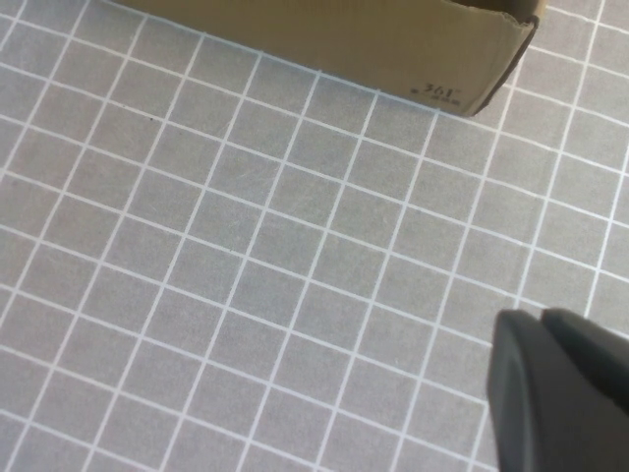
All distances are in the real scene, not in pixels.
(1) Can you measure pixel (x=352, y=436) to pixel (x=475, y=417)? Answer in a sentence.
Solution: Taking depth into account, pixel (x=352, y=436) and pixel (x=475, y=417) are 8.5 centimetres apart.
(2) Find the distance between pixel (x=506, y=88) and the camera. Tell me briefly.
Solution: The range from the camera to pixel (x=506, y=88) is 46.7 centimetres.
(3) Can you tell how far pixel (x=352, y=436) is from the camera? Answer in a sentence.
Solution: As far as I can tell, pixel (x=352, y=436) is 40.6 centimetres from the camera.
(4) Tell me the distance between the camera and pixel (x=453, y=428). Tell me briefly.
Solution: The range from the camera to pixel (x=453, y=428) is 40.7 centimetres.
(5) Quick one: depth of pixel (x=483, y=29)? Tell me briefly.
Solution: Pixel (x=483, y=29) appears at a camera distance of 35.0 centimetres.
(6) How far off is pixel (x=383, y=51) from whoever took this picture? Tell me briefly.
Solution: The photo places pixel (x=383, y=51) at a depth of 40.9 centimetres.
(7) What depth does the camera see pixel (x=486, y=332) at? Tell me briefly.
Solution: Pixel (x=486, y=332) is at a depth of 42.2 centimetres.
